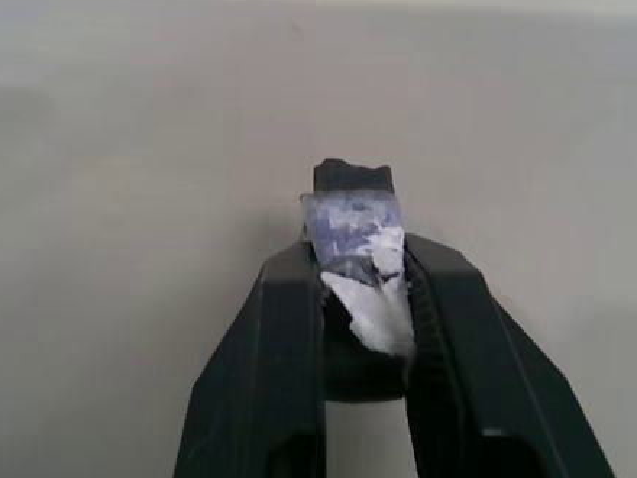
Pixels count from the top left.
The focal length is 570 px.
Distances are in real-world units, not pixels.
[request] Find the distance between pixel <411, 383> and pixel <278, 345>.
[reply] 0.8 inches.
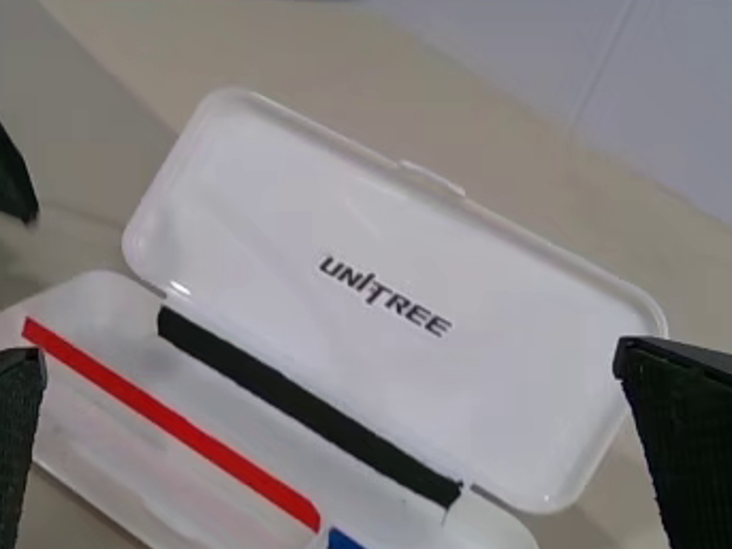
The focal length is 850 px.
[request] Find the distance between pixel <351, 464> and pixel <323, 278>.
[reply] 2.9 inches.
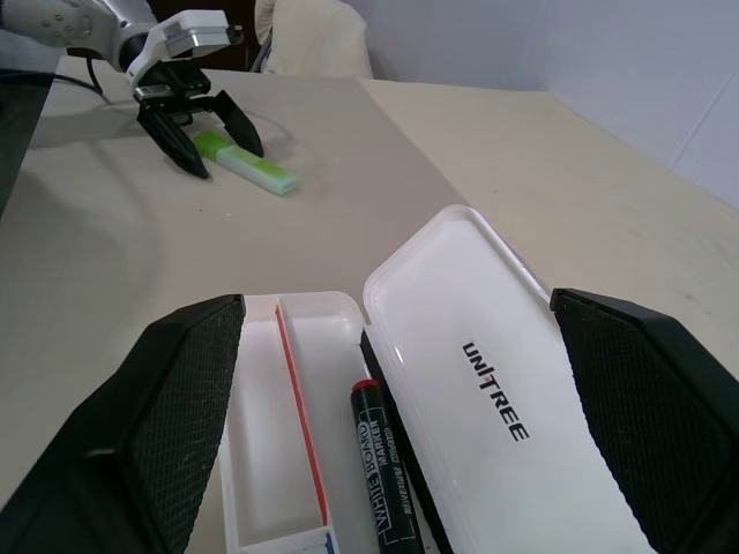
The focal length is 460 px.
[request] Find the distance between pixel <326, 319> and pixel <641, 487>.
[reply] 9.1 inches.
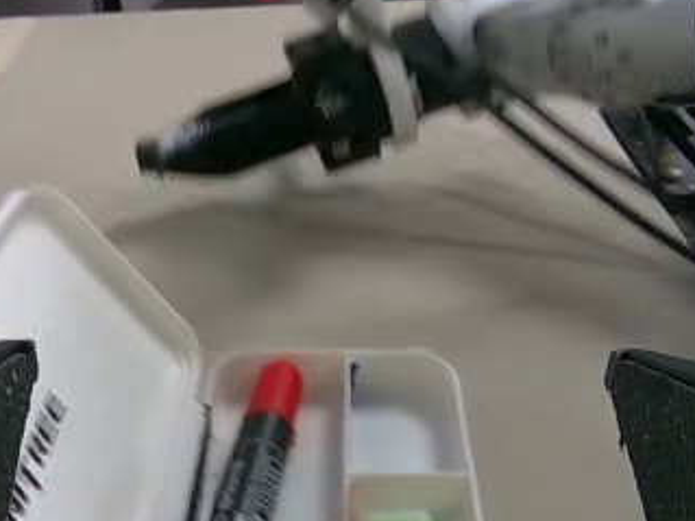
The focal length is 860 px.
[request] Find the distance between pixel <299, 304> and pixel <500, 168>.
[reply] 6.0 inches.
